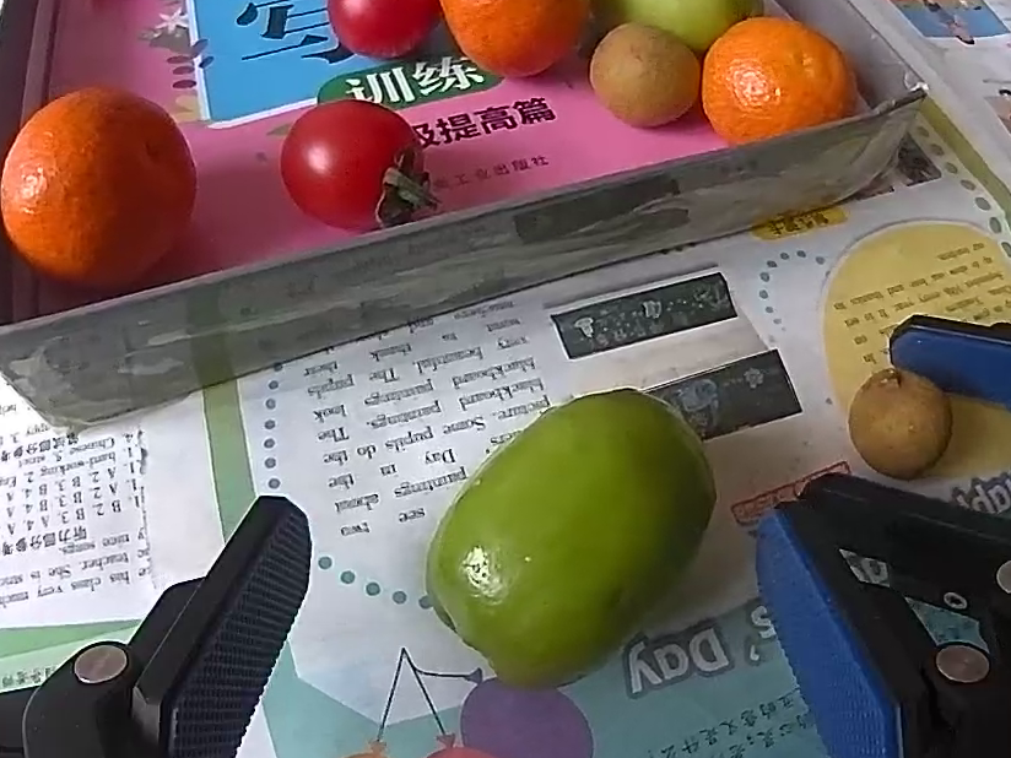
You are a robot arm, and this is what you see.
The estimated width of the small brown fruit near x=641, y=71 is 3 centimeters.
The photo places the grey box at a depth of 13 centimeters.
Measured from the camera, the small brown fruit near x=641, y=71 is 18 centimeters away.
